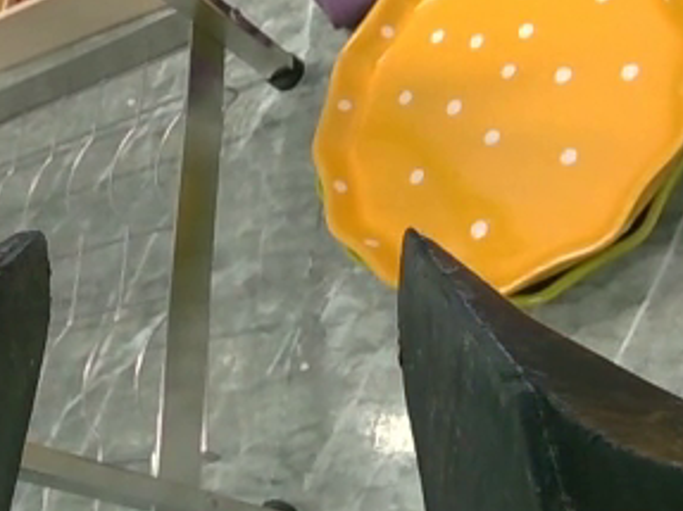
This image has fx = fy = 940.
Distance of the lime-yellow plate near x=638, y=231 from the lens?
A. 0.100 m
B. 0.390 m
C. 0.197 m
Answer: B
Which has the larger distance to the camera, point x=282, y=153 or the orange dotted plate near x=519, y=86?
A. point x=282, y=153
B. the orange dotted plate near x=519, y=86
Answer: A
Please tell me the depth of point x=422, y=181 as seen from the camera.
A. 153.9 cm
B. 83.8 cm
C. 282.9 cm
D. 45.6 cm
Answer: D
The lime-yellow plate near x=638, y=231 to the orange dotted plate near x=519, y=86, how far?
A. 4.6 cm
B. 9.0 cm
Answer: B
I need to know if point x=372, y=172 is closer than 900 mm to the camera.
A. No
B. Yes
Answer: B
